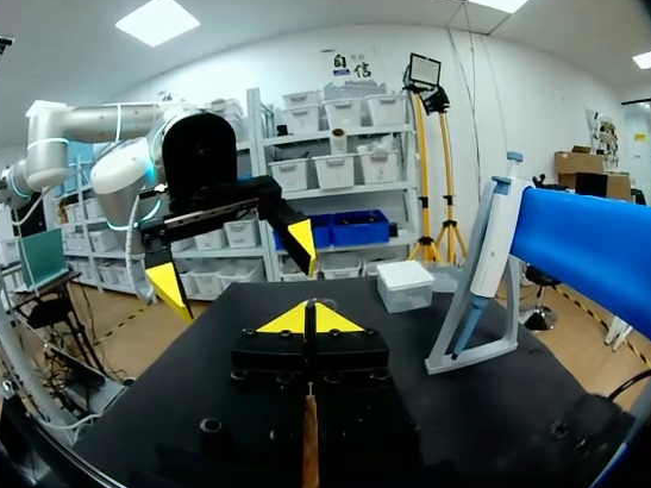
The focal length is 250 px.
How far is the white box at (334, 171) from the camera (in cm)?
171.5
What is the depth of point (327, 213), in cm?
238.2
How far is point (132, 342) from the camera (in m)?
1.458
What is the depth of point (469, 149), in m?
2.073
